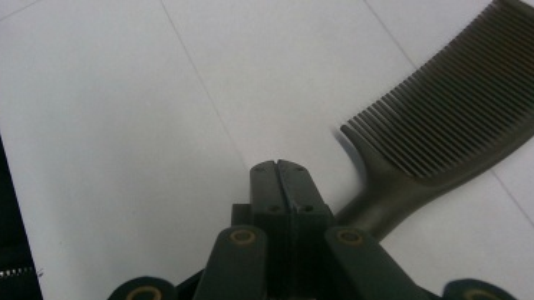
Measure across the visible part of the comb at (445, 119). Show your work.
Real size ~ 5.0 cm
Endpoints: (410, 76), (487, 169)
Size in the image = sqrt((487 - 410)**2 + (169 - 76)**2) = 121 px
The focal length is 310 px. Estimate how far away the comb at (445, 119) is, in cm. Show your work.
Distance = focal length * real size / size in the image = 310 * 5.0 / 121 = 12.8 cm
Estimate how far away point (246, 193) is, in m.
0.141
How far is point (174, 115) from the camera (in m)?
0.155
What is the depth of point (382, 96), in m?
0.140
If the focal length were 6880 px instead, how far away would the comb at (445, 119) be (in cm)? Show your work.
Distance = focal length * real size / size in the image = 6880 * 5.0 / 121 = 284.3 cm
